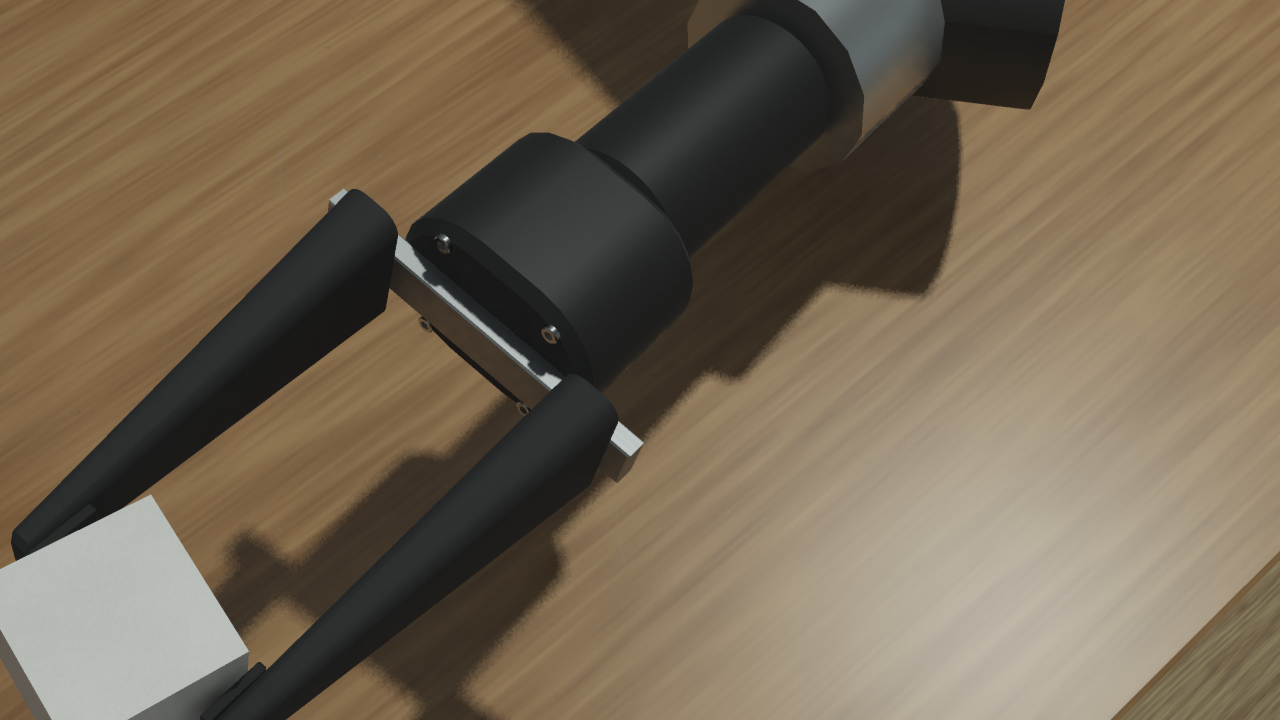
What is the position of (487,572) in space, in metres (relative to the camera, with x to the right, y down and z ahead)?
(-0.046, 0.064, 0.486)

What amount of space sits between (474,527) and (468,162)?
9.24 inches

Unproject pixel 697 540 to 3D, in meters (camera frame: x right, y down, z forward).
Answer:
(0.018, 0.055, 0.492)

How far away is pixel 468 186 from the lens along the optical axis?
1.286 feet

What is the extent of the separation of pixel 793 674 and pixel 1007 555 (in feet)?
0.253

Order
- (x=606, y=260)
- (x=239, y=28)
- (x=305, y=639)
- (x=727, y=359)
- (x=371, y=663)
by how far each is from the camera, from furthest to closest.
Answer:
(x=239, y=28) → (x=727, y=359) → (x=371, y=663) → (x=606, y=260) → (x=305, y=639)

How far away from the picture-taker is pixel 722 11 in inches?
17.80

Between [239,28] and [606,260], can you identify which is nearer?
[606,260]

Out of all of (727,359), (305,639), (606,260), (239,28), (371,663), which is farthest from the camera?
(239,28)

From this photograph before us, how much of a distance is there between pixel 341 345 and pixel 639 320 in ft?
0.542

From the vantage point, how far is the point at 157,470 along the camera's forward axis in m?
0.359

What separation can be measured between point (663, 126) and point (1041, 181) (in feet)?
0.651

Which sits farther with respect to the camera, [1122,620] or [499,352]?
[1122,620]

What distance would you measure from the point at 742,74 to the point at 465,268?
9.7 centimetres

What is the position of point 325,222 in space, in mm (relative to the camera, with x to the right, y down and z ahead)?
(-73, -32, 374)

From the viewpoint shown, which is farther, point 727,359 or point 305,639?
point 727,359

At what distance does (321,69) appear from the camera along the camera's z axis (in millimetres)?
575

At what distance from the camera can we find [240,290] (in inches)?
20.91

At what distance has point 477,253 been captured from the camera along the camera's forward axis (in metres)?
0.376

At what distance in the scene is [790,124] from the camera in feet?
1.413

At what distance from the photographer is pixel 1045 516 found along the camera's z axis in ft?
1.631

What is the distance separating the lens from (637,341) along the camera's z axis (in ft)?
1.287

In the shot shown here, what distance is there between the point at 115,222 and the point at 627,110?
21.6 centimetres
